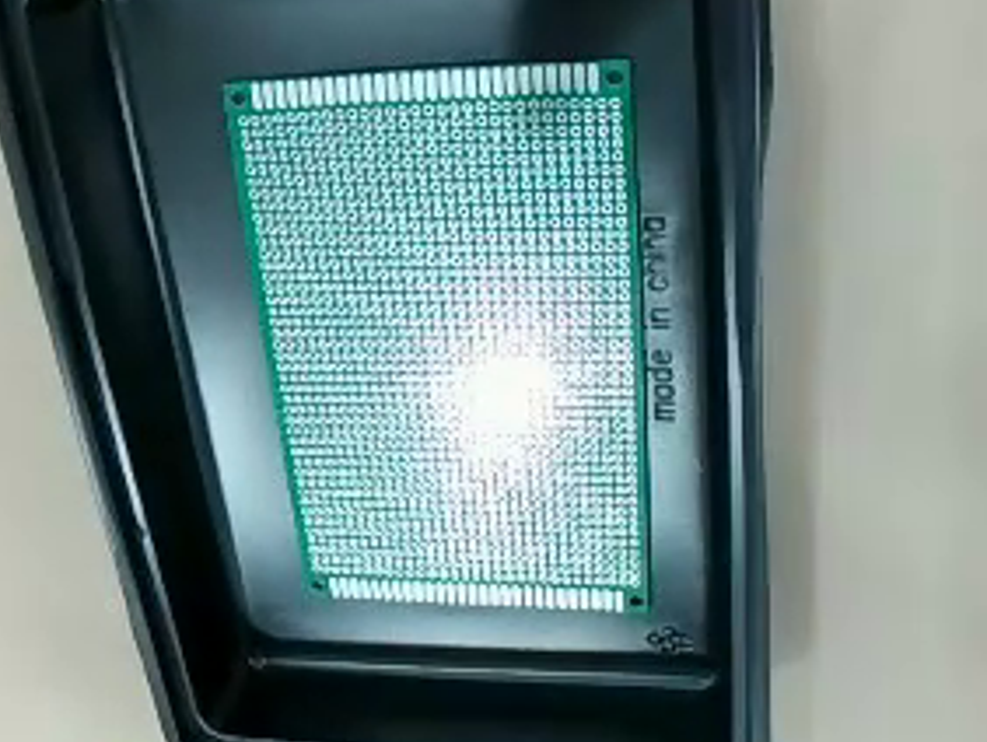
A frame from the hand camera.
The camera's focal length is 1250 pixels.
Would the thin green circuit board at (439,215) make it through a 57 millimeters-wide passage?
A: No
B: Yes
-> A: No
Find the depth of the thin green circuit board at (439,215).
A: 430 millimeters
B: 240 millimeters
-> B: 240 millimeters
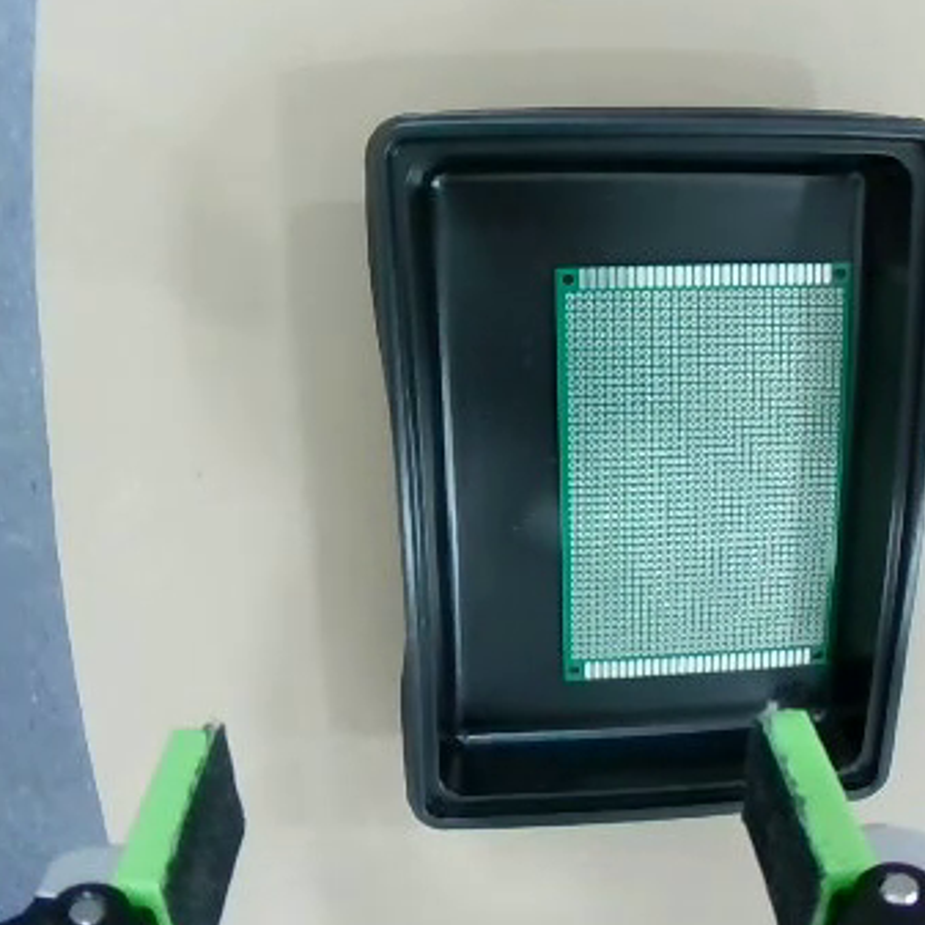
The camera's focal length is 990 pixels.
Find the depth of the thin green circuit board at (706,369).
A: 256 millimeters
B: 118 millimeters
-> A: 256 millimeters
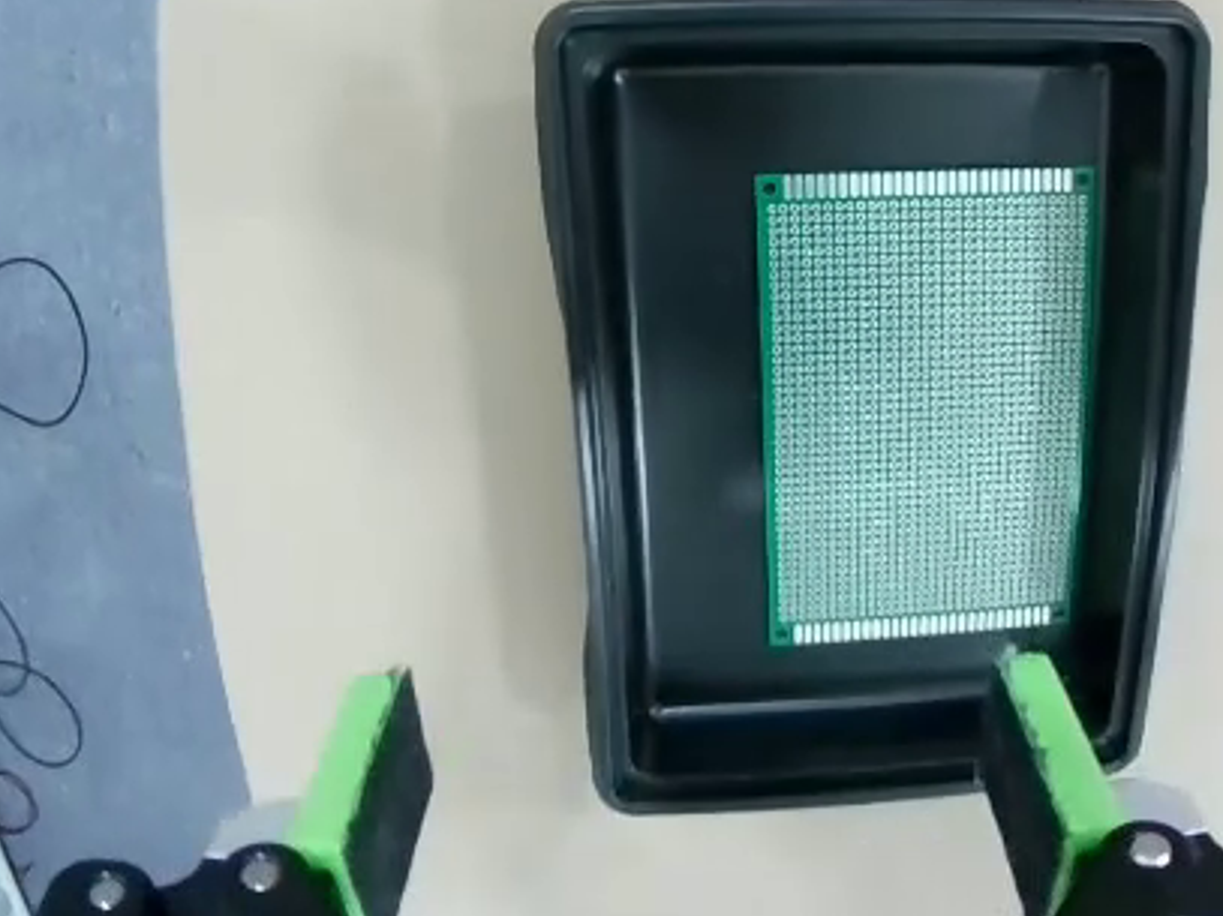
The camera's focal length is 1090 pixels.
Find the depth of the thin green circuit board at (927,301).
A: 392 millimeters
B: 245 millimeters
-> B: 245 millimeters
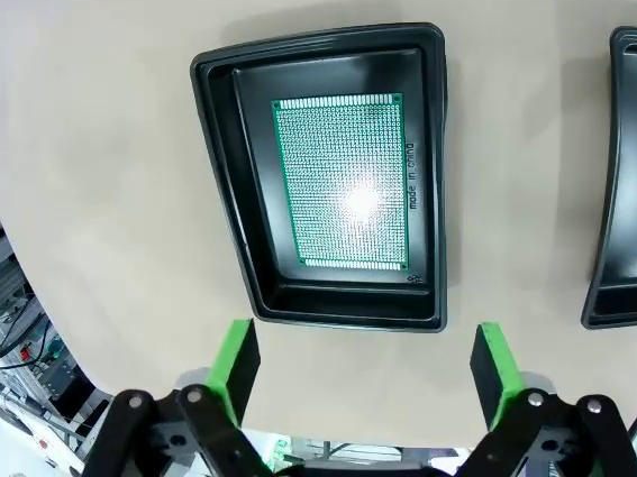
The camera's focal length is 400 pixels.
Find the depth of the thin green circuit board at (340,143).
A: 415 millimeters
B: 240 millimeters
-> B: 240 millimeters
